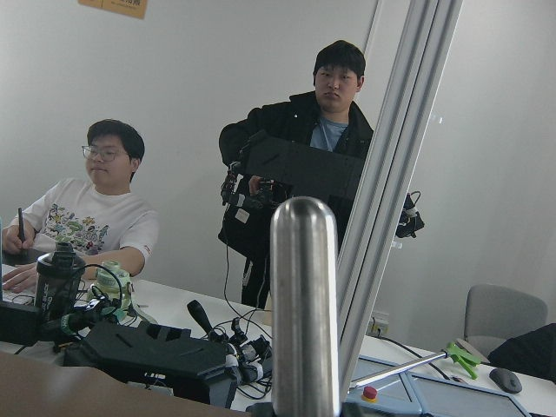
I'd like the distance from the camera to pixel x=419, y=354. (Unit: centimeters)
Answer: 126.1 centimeters.
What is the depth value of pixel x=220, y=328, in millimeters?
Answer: 1099 millimeters.
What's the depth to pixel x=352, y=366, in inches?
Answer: 22.6 inches.
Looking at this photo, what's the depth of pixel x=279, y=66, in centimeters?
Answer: 241.6 centimeters.
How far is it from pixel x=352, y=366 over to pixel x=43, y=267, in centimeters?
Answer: 65.3 centimeters.
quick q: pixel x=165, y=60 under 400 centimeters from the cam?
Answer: Yes.
